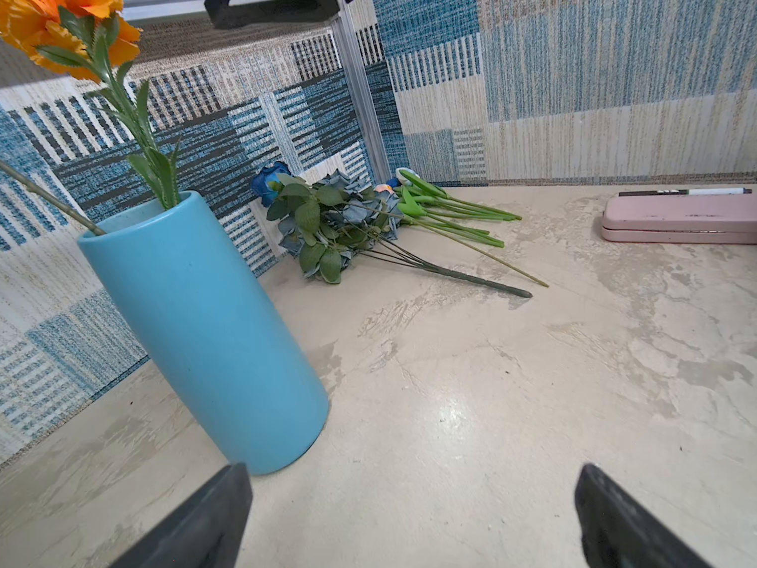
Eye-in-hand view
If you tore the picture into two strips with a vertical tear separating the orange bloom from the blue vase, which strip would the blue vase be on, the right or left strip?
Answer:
right
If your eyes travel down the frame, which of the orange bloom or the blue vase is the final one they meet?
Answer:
the blue vase
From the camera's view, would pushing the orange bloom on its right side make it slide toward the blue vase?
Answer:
no
